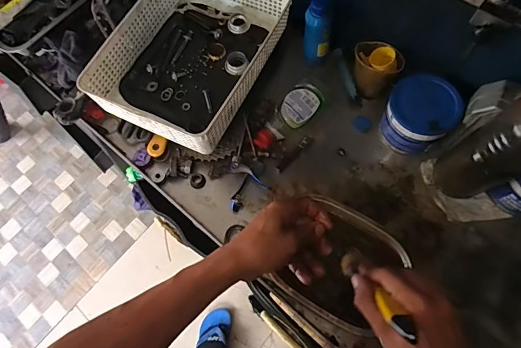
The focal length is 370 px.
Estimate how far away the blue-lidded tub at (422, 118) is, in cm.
60.7
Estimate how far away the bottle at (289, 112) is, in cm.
66.2
